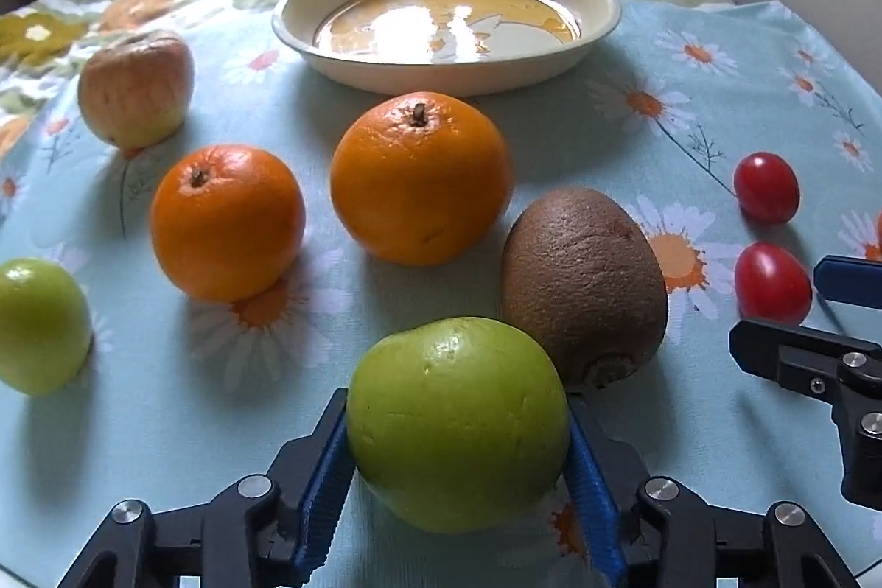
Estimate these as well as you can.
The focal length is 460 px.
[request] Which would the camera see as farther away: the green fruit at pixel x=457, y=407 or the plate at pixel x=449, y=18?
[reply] plate
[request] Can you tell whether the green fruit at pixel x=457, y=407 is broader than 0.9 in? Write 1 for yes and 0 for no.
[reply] 1
